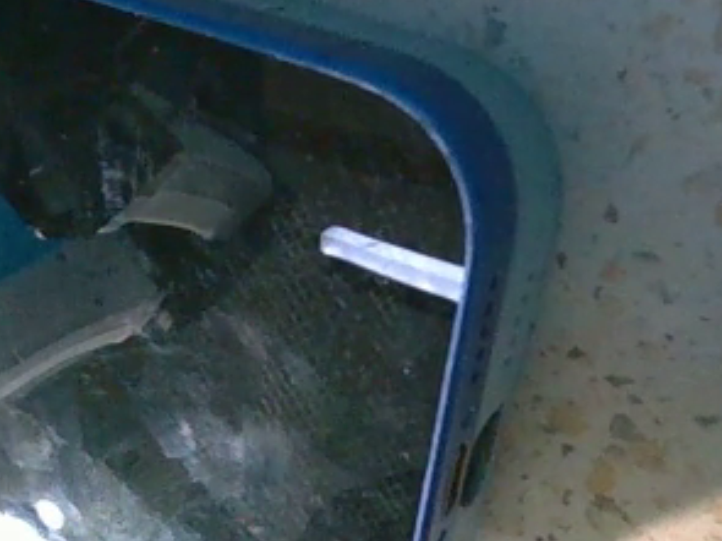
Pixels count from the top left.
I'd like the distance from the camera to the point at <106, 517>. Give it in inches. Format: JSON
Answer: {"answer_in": 4.7}
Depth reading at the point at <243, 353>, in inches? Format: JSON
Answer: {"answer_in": 3.8}
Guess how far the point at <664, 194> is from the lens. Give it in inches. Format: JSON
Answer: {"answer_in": 3.2}
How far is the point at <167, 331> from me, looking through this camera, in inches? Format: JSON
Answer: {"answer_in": 4.0}
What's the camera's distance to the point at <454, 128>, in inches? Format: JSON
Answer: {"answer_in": 2.9}
